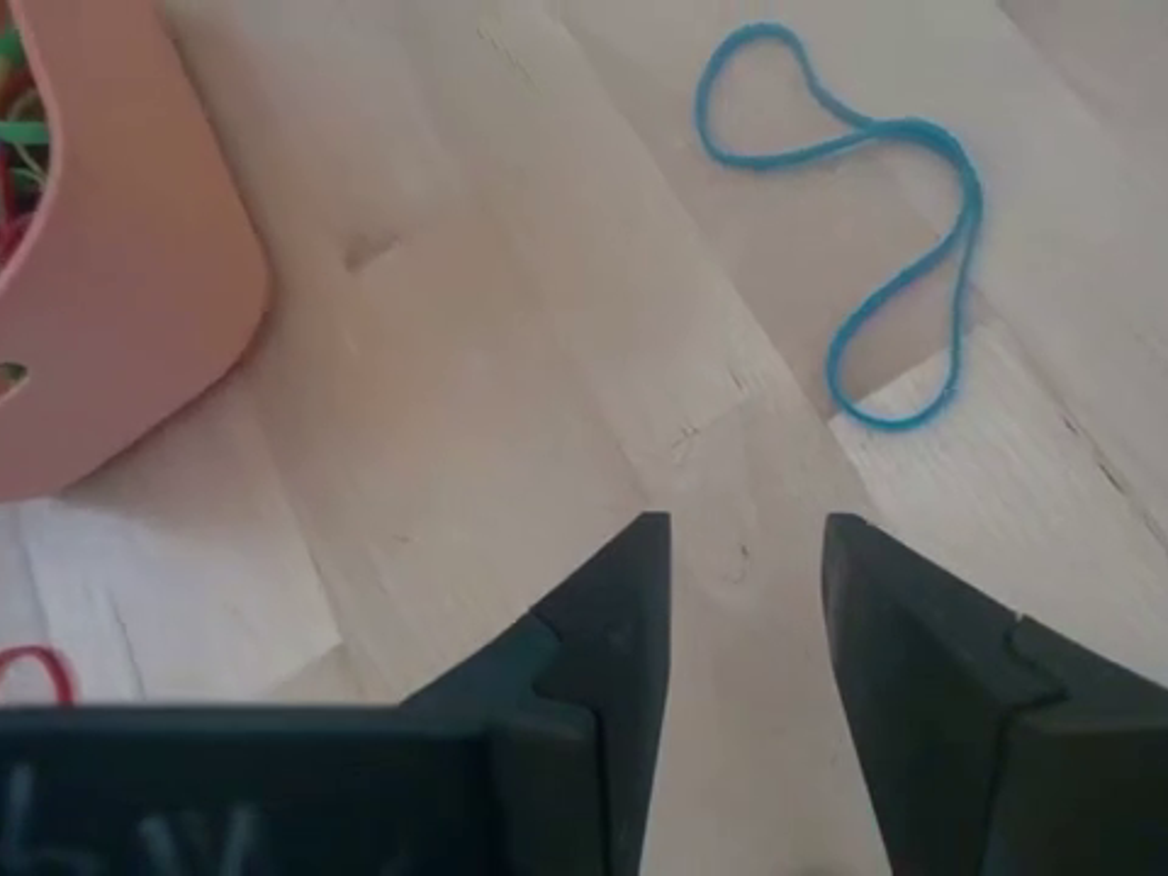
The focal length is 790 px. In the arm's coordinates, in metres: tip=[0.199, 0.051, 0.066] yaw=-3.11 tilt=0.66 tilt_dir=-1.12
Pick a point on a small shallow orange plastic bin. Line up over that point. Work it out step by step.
Small shallow orange plastic bin: at (122, 305)
Going straight down, the gripper lands at: (816, 590)
Error right in the picture ≈ -0.157 m
Error up in the picture ≈ 0.066 m
Picture right, in the arm's axes = (cos(yaw), sin(yaw)) = (cos(-3.11), sin(-3.11)) = (-1.000, -0.032)
Picture up, in the arm's axes = (-sin(yaw), cos(yaw)) = (0.032, -1.000)
Move = error right · picture right + error up · picture up = -0.157 · (-1.000, -0.032) + 0.066 · (0.032, -1.000) = (0.159, -0.061) m
Goal = tip + move = (0.199, 0.051) + (0.159, -0.061) = (0.358, -0.010) m
Distance to move = √(0.159² + (-0.061)²) = 0.170 m
Lined up to begin with (within 0.02 m)? 0.170 ≥ 0.02, so no
